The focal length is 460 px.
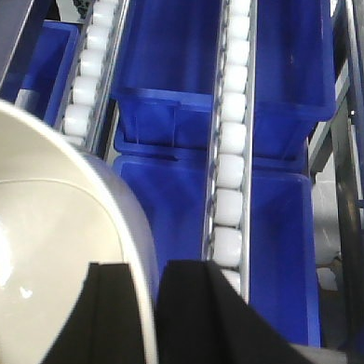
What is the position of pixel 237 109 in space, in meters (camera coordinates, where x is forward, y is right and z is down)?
(0.441, 0.052, -0.069)

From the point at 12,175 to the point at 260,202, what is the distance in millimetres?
763

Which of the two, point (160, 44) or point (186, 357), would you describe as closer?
point (186, 357)

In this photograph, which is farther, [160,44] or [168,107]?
[160,44]

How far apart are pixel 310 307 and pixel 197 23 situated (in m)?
0.611

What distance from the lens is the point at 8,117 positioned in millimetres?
118

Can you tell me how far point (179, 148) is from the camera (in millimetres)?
856

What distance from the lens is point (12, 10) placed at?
0.455 m

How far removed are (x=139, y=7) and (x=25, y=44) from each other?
0.583 metres

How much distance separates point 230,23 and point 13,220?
1.308ft

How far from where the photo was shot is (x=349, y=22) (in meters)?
0.561

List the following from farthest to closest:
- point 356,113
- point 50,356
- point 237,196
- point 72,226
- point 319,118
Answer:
point 319,118 > point 356,113 > point 237,196 > point 72,226 > point 50,356

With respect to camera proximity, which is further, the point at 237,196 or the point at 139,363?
the point at 237,196

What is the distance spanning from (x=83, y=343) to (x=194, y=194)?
32.47 inches

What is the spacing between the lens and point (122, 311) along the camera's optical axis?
9.4 centimetres

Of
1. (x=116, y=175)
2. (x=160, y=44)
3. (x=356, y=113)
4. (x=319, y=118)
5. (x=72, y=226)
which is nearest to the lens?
(x=116, y=175)

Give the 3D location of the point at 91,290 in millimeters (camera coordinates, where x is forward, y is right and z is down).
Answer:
(100, -20, 24)

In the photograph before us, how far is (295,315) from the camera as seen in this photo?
2.545ft

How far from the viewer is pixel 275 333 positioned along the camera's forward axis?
8.6 centimetres

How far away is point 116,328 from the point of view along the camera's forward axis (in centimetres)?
8.9

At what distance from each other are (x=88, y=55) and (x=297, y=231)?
1.670ft

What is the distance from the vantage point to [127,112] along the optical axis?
30.31 inches

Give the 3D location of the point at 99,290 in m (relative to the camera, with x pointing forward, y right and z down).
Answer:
(0.100, -0.018, 0.024)
